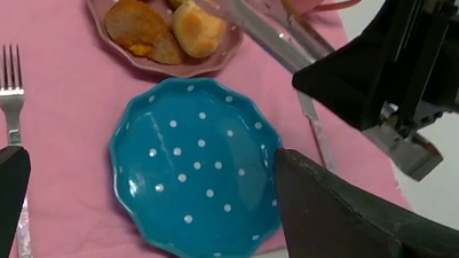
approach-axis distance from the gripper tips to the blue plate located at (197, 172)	6.4 inches.
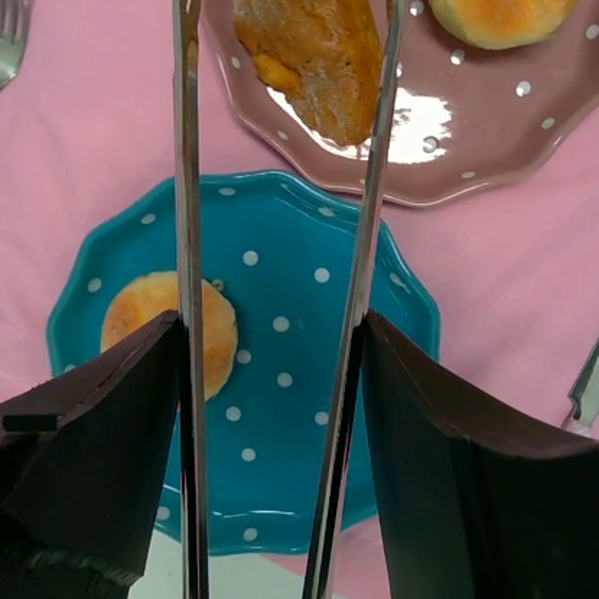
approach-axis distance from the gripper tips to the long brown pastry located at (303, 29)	6.1 inches.
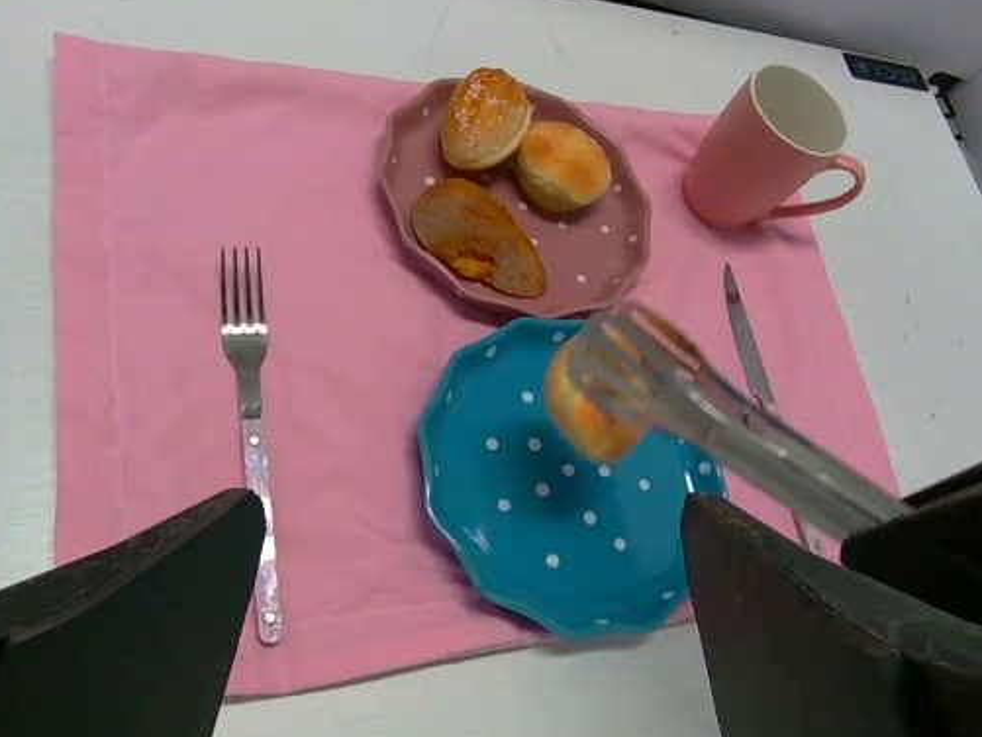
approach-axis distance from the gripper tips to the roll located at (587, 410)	6.2 inches.
